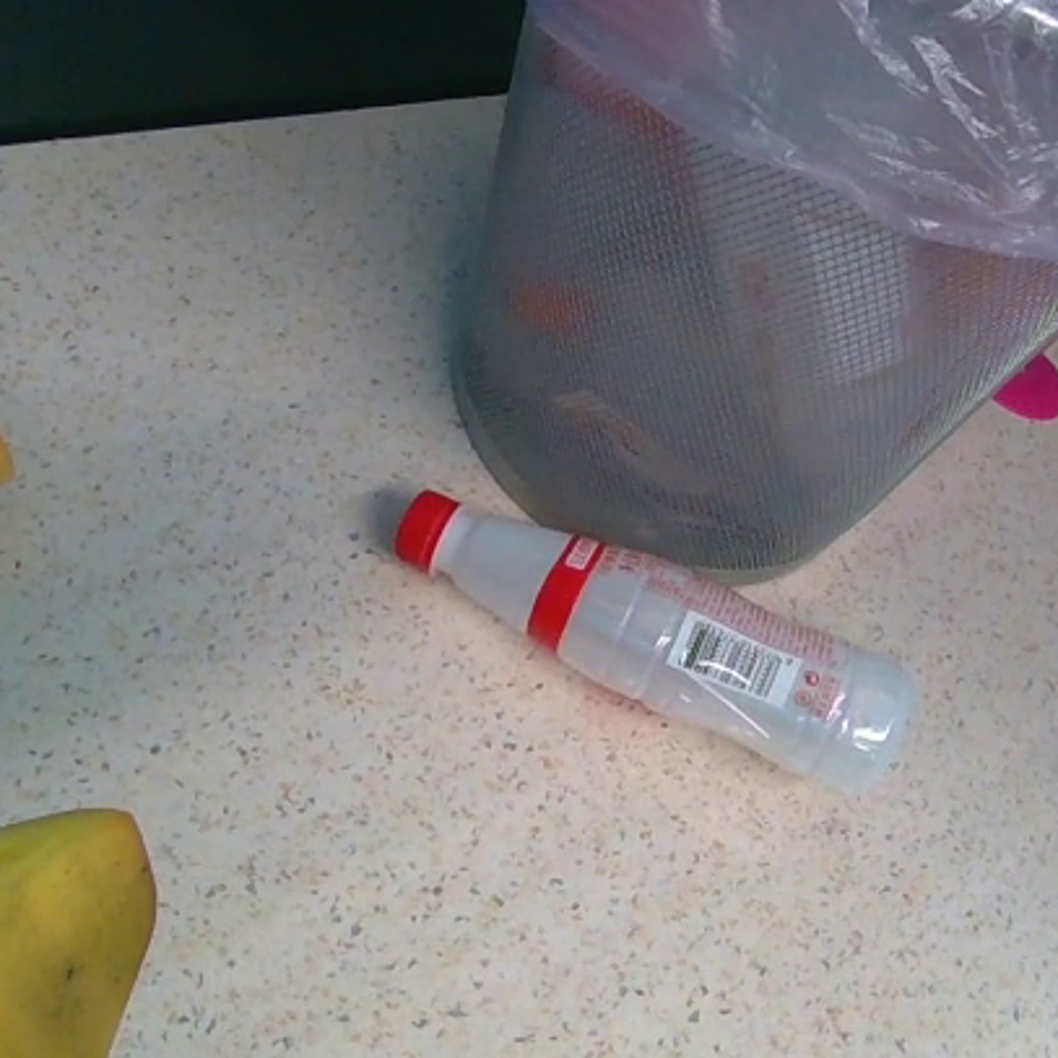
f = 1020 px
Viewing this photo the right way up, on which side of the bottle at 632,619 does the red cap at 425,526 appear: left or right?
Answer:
Left
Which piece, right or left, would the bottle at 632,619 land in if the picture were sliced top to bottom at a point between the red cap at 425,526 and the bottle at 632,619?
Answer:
Right
